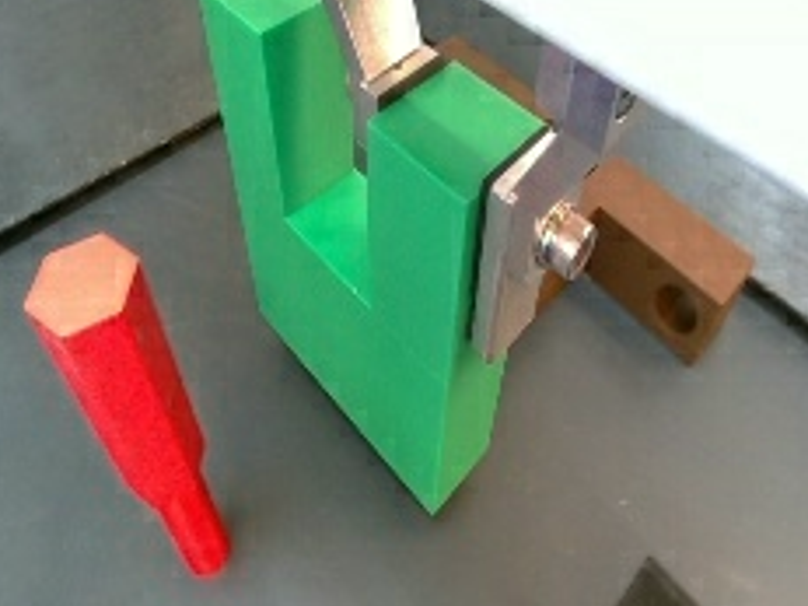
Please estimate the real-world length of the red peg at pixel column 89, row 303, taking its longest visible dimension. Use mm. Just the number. 99
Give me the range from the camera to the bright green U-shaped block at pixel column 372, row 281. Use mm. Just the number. 160
